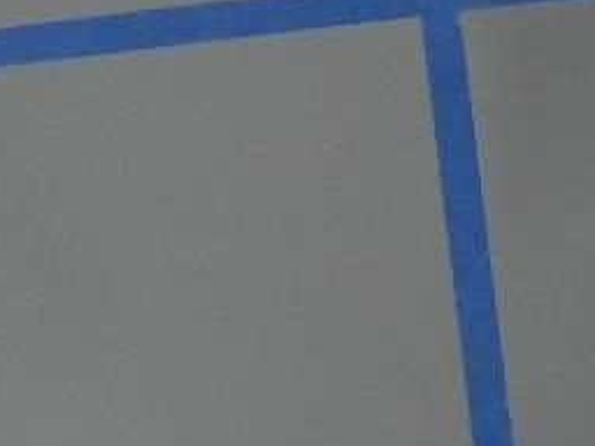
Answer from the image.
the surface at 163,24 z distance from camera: 27.7 cm
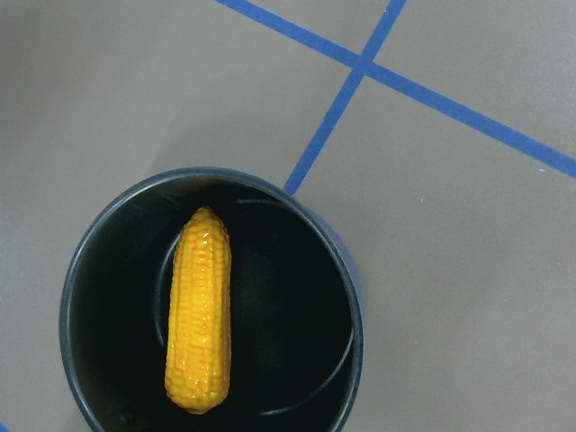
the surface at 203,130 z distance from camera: 31.7 cm
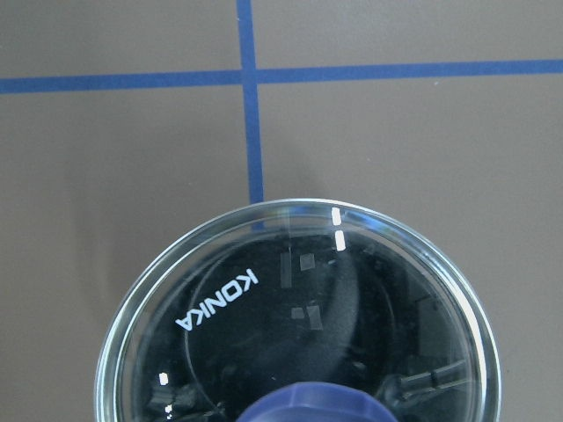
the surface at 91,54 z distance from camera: 28.0 cm
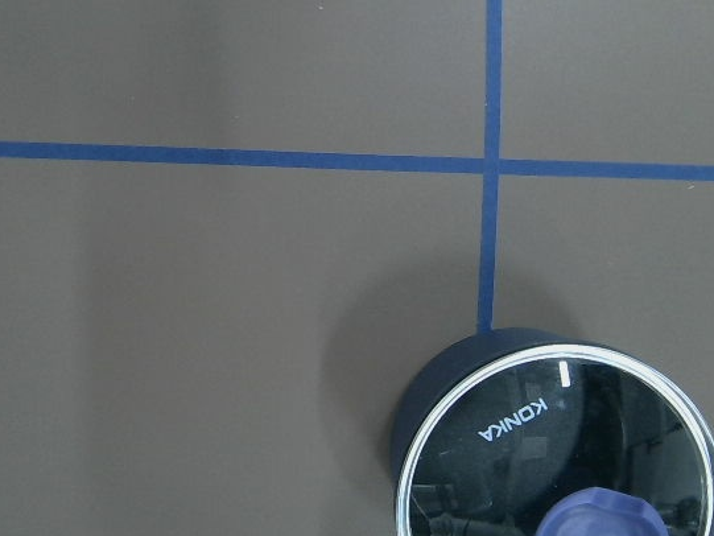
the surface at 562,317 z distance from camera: 41.2 cm
